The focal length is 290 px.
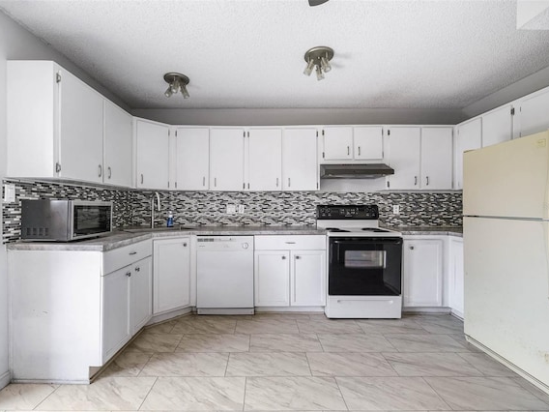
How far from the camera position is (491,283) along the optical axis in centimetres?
224

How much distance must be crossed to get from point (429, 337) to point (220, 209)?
2633mm

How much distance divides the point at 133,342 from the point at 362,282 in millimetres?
2286

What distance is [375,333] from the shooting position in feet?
9.00

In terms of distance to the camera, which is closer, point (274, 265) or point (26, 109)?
point (26, 109)

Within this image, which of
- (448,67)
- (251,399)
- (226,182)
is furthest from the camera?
(226,182)

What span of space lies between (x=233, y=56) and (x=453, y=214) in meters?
3.27

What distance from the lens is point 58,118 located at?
6.19 feet

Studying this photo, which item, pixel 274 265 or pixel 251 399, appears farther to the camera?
pixel 274 265

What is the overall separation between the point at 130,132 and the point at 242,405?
2698 mm

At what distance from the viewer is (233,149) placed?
3.44 metres

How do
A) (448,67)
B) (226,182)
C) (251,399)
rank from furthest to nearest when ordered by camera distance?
(226,182), (448,67), (251,399)

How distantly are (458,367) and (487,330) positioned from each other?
1.28 feet

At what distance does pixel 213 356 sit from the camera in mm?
2264

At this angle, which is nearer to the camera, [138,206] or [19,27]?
[19,27]

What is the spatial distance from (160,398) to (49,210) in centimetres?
144

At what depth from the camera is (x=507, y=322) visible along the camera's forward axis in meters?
2.08

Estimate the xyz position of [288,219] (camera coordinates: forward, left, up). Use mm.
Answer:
(3716, -179, -169)

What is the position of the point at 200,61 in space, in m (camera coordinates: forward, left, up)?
(2.51, 0.65, 1.28)

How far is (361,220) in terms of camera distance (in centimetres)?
364

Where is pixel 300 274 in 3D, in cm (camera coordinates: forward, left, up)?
(318, -28, -76)

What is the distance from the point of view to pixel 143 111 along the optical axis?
3.73 metres

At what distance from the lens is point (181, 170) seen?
3.40 metres
